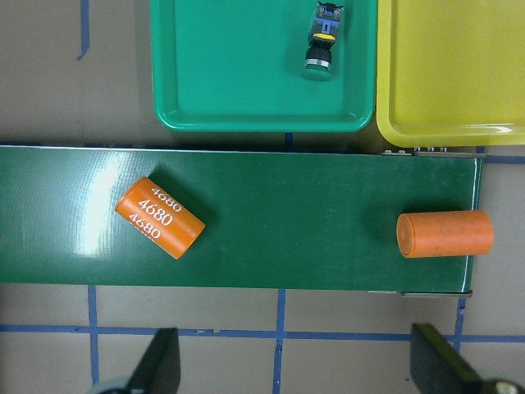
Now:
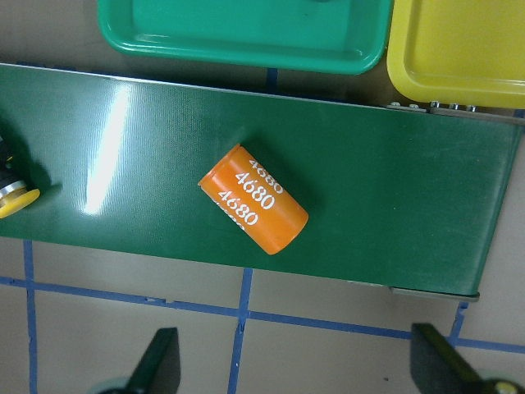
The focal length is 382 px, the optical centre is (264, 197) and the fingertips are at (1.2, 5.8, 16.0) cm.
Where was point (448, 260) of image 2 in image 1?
[441, 265]
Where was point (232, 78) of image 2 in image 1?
[257, 142]
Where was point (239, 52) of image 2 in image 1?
[263, 124]
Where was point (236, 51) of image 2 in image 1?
[261, 123]
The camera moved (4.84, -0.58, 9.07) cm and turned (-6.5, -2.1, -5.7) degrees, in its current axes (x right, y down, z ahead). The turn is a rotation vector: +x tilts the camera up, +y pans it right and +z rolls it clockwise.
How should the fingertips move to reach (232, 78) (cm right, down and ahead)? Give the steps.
In image 1: (257, 142)
Lens distortion: small
Without the rotation = (257, 142) rotated by (6.5, 2.1, 5.7) degrees = (279, 97)
Disparity in x = 279 - 232 = 47 px
Pixels from centre = 279 - 264 = 15 px
Depth = (focal length * move right - pixels from centre * move ahead) / disparity = (382 * 4.84 - 15 * 9.07) / 47 = (1848.88 - 136.05) / 47 = 1712.83 / 47 = 36.4 cm
Right of the camera = (x - centre x) * depth / focal length = (232 - 264) * 36.4 / 382 = -3.0 cm
Down from the camera = (y - centre y) * depth / focal length = (78 - 197) * 36.4 / 382 = -11.3 cm
Offset = (right, down, depth) - fingertips = (-3.0, -11.3, 36.4) - (1.2, 5.8, 16.0) = (-4.2, -17.1, 20.4) cm
Between the fingers? no
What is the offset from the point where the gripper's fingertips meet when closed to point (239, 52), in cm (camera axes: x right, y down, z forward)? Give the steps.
In image 1: (263, 124)
Lens distortion: small
Without the rotation = (263, 124) rotated by (6.5, 2.1, 5.7) degrees = (287, 79)
Disparity in x = 287 - 239 = 48 px
Pixels from centre = 287 - 264 = 23 px
Depth = (focal length * move right - pixels from centre * move ahead) / disparity = (382 * 4.84 - 23 * 9.07) / 48 = (1848.88 - 208.61) / 48 = 1640.27 / 48 = 34.2 cm
Right of the camera = (x - centre x) * depth / focal length = (239 - 264) * 34.2 / 382 = -2.2 cm
Down from the camera = (y - centre y) * depth / focal length = (52 - 197) * 34.2 / 382 = -13.0 cm
Offset = (right, down, depth) - fingertips = (-2.2, -13.0, 34.2) - (1.2, 5.8, 16.0) = (-3.4, -18.8, 18.2) cm
Between the fingers? no
